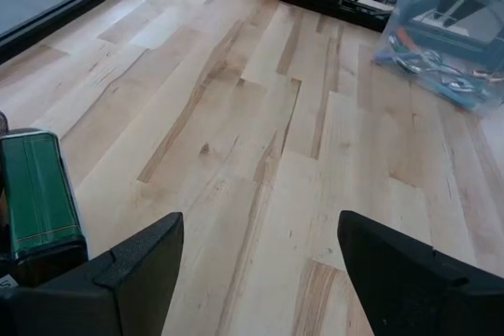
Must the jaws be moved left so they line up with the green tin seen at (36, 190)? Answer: yep
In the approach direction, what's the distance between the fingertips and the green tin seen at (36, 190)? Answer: 4.2 centimetres
